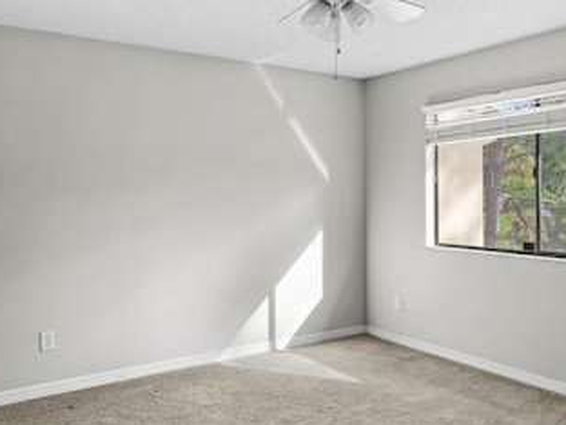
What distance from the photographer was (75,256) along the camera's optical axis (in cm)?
396

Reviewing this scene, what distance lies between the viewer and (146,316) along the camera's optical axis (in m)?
4.27

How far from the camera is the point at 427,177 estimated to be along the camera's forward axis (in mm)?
4873

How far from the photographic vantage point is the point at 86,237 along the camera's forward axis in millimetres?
3997

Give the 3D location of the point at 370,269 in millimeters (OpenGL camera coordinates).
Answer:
(802, -520, -5471)

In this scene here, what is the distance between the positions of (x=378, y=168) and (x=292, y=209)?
36.0 inches

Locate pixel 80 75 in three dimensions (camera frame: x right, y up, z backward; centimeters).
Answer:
(-138, 93, -395)

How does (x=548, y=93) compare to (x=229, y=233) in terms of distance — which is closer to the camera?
(x=548, y=93)

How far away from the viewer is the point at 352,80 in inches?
214

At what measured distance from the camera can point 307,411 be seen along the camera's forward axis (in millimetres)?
3626

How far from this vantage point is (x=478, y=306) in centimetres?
449

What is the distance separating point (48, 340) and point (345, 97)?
320 cm

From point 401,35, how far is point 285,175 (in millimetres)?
1562

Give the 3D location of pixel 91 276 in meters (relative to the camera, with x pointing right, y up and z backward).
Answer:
(-1.32, -0.44, -4.03)

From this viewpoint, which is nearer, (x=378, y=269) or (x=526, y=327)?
(x=526, y=327)

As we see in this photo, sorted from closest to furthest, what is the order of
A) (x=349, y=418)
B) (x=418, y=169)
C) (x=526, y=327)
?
(x=349, y=418) < (x=526, y=327) < (x=418, y=169)

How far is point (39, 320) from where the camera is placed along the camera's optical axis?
3824mm

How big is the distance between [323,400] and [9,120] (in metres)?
2.67

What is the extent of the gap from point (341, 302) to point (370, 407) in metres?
1.75

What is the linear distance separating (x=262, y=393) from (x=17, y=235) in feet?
6.20

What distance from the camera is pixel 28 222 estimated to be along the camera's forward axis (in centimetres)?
377

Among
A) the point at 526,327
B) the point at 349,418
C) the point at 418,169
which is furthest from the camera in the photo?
the point at 418,169

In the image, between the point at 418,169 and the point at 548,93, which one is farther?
the point at 418,169
